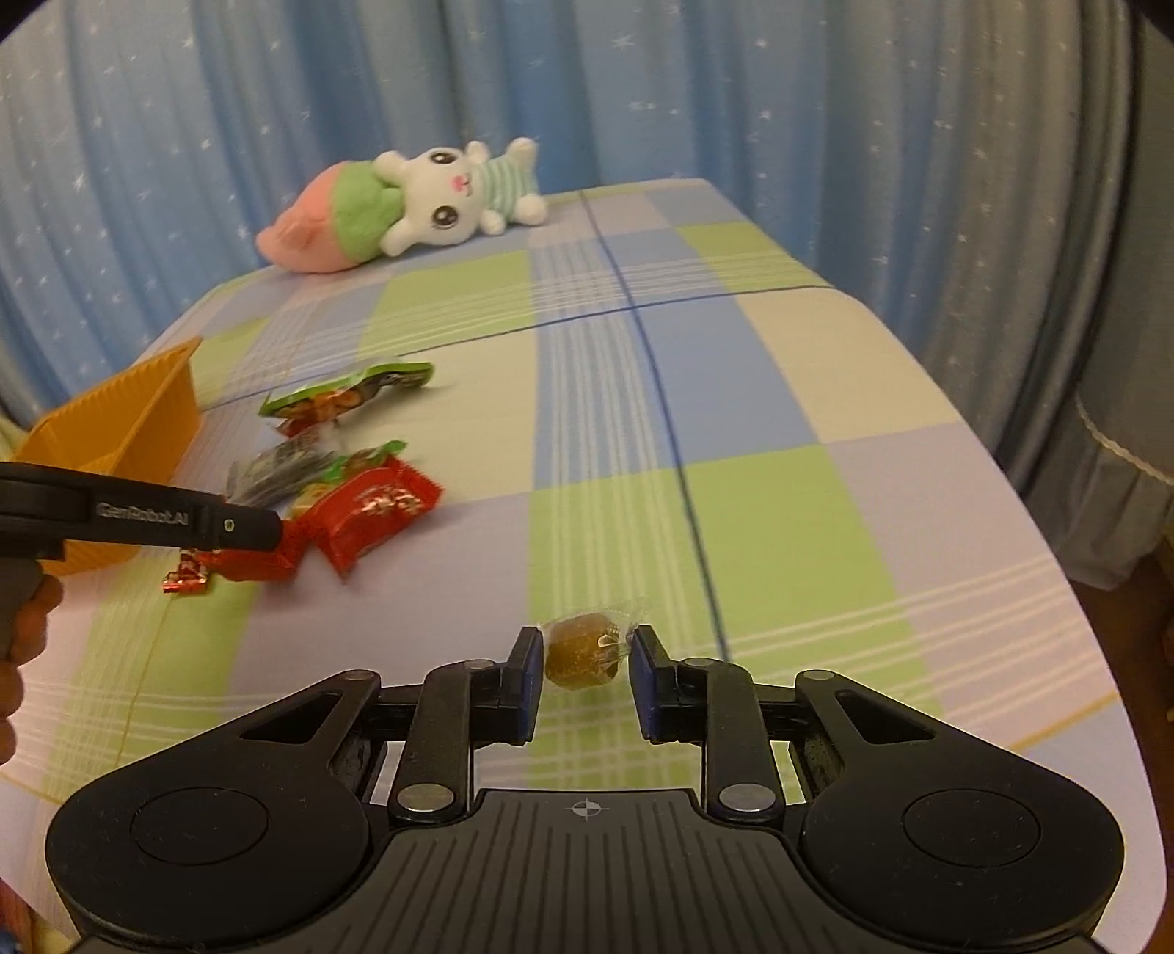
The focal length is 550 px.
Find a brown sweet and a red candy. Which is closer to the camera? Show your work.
Brown sweet: pixel (577, 660), depth ≈ 13.7 cm
Red candy: pixel (385, 498), depth ≈ 24.6 cm
Depths: 13.7 < 24.6
Closer: brown sweet
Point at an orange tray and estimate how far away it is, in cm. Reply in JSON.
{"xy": [136, 432], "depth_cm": 27.2}
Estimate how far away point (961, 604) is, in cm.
18.7
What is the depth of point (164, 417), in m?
0.318
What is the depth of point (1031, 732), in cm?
14.2
